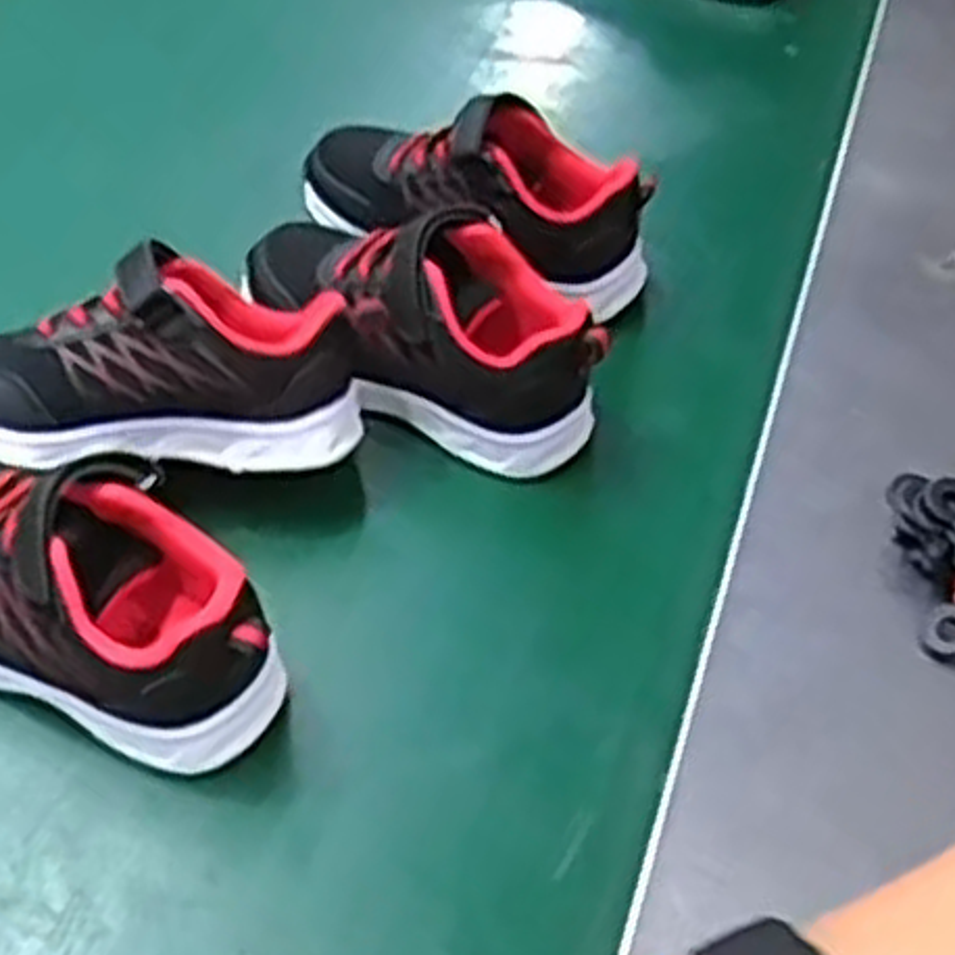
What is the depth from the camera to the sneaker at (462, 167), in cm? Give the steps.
Opposite edges: (308, 151), (648, 272)
Real size parallel to the image plane ~ 16.8 cm
Size in the image = sqrt((648 - 308)**2 + (272 - 151)**2) = 361 px
Focal length ~ 1390 px
Distance from the camera = focal length * real size / size in the image = 1390 * 16.8 / 361 = 64.7 cm
